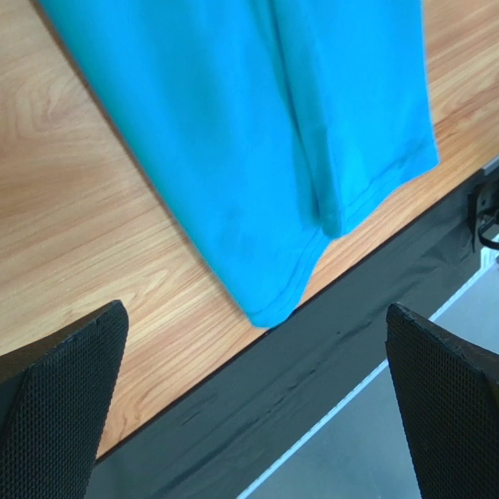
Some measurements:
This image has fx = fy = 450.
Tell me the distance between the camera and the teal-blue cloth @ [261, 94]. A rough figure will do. 23 cm
